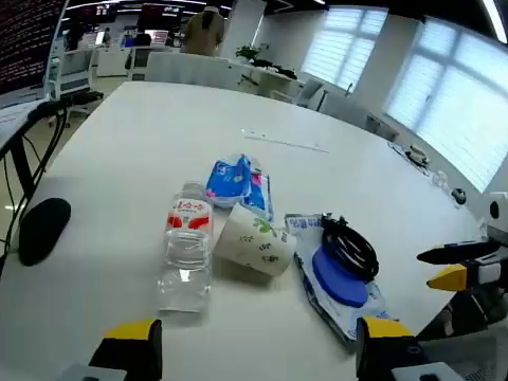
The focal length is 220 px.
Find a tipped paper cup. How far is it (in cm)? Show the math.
Location: (254, 240)
Opposite edges: (223, 227), (291, 258)
Size in the image = √((291 − 223)² + (258 − 227)²) = 75 px
Physical size ≈ 7.9 cm
Depth = focal length × physical size / size in the image = 220 × 7.9 / 75 = 23.2 cm
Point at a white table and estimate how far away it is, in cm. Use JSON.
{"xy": [126, 162], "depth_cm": 33.8}
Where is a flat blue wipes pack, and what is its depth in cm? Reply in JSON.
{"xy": [332, 278], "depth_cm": 27.8}
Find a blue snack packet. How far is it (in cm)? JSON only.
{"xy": [237, 182], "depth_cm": 37.1}
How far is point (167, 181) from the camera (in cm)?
33.5
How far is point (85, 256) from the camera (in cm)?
19.8
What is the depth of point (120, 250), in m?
0.223
